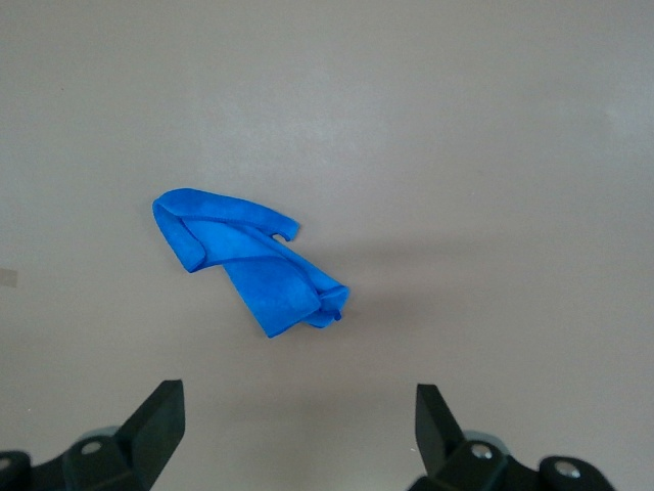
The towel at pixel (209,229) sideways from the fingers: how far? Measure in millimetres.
141 mm to the left
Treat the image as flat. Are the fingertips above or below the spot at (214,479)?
above
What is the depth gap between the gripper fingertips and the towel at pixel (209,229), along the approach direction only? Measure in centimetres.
35.9 cm
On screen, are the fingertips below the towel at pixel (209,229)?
yes
